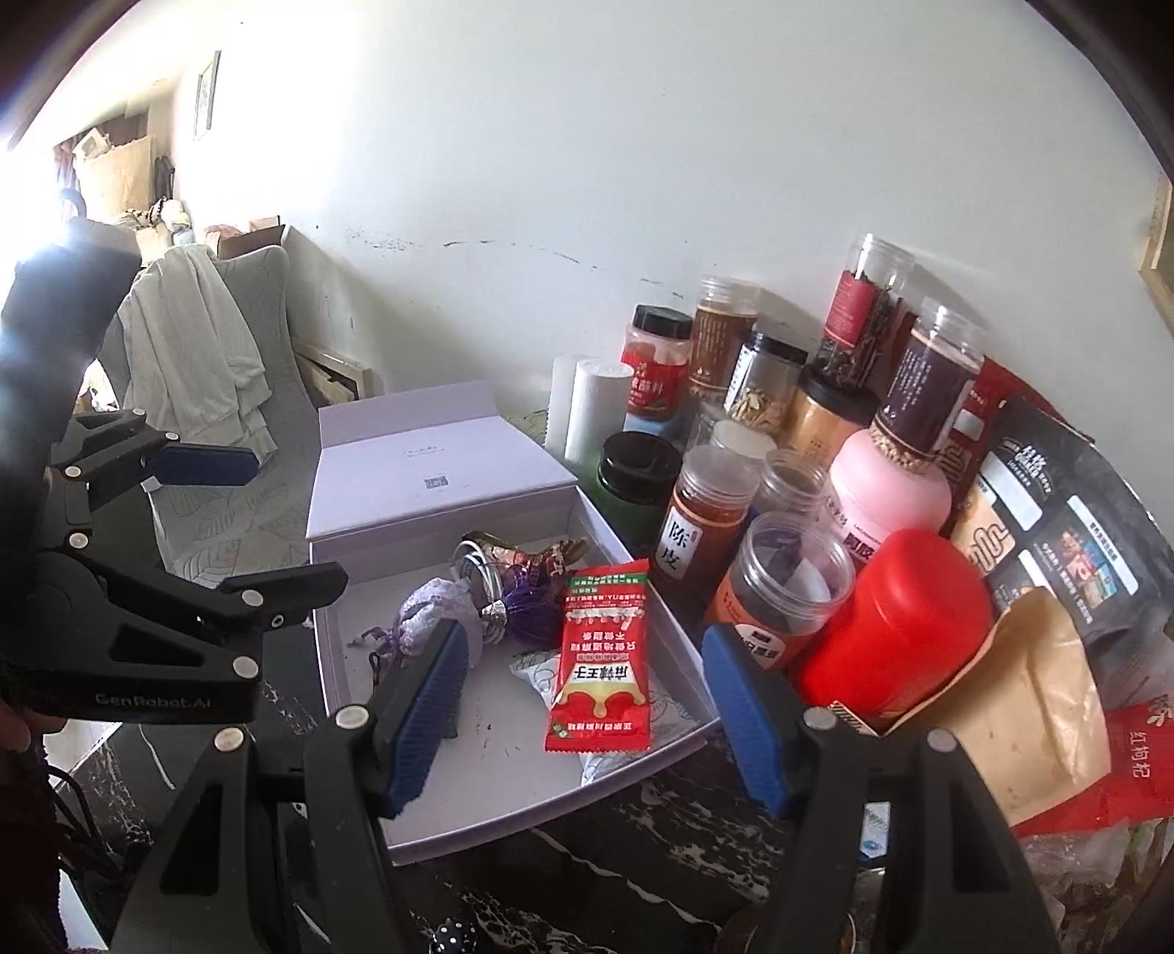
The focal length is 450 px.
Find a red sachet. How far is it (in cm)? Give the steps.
Location: (600, 654)
Opposite edges: (558, 658), (649, 658)
Size in the image = 649 - 558 = 91 px
Physical size ≈ 5.8 cm
Distance = focal length × physical size / size in the image = 450 × 5.8 / 91 = 28.7 cm
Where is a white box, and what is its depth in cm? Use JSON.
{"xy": [513, 799], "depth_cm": 23.7}
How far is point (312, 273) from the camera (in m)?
0.781
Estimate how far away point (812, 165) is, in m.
0.288
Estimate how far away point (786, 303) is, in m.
0.381
